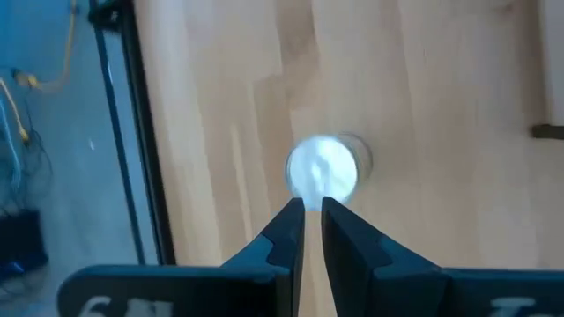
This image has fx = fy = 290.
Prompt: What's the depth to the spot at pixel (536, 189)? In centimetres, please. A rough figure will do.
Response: About 27 cm.

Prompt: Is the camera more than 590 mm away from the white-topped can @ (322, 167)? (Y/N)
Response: N.

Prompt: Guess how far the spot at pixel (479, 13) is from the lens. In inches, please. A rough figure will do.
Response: About 11 in.

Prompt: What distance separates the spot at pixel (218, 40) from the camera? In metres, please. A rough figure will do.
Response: About 0.40 m.

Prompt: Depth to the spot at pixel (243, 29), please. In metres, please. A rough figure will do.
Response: About 0.38 m.

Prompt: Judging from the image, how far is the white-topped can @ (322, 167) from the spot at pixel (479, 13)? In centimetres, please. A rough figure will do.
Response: About 22 cm.

